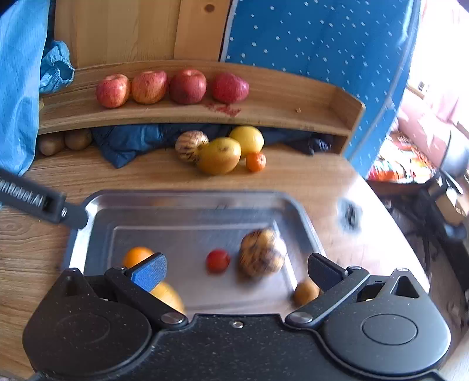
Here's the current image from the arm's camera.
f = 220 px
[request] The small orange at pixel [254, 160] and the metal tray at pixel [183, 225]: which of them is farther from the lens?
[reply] the small orange
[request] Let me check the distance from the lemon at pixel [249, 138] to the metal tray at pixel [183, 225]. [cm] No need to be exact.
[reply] about 18 centimetres
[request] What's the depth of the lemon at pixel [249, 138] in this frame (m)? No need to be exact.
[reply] about 0.35 metres
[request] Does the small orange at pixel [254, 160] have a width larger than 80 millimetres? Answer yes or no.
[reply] no
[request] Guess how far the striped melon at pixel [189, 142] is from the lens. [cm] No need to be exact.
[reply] about 32 centimetres
